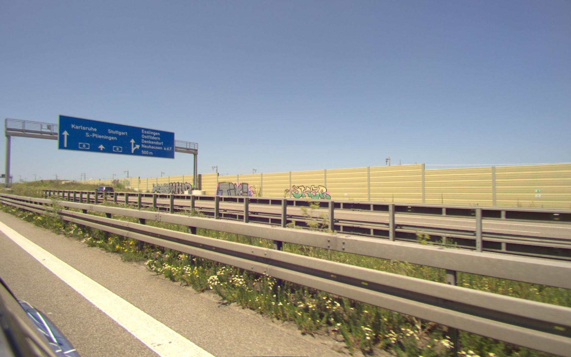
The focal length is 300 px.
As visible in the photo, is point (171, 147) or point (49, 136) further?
point (171, 147)

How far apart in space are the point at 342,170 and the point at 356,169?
160 centimetres

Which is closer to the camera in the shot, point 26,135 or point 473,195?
point 473,195

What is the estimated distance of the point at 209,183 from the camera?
1855 inches

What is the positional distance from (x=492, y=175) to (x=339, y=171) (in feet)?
43.1

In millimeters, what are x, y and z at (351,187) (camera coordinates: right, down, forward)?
(7118, 1032, 30087)

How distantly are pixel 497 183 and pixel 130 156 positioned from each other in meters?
40.8

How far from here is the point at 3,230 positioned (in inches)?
390

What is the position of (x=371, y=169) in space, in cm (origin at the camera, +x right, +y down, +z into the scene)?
(872, -77, 2872)

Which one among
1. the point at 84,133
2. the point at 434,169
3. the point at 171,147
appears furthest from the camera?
the point at 171,147

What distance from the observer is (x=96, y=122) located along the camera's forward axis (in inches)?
1463

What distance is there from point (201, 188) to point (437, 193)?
35.4 m

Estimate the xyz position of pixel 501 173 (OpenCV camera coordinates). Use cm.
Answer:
(1633, -30, 2202)

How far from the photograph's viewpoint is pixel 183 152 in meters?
46.4

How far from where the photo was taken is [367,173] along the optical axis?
95.1ft

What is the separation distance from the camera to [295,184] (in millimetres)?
34903

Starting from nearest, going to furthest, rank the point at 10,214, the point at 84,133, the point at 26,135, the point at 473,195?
1. the point at 10,214
2. the point at 473,195
3. the point at 26,135
4. the point at 84,133

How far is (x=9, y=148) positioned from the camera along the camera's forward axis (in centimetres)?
3115

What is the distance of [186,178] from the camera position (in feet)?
169

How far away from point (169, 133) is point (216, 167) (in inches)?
1267

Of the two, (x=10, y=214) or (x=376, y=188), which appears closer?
(x=10, y=214)

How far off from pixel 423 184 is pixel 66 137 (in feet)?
127

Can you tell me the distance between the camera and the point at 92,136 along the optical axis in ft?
120
